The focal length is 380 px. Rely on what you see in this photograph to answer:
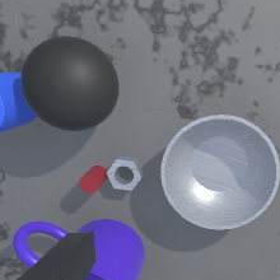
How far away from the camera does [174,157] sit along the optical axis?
310mm

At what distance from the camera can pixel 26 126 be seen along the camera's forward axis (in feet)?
1.136

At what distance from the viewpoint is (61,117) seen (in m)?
0.276

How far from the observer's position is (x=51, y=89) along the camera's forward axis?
266 mm

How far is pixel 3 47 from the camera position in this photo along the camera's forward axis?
0.337 metres
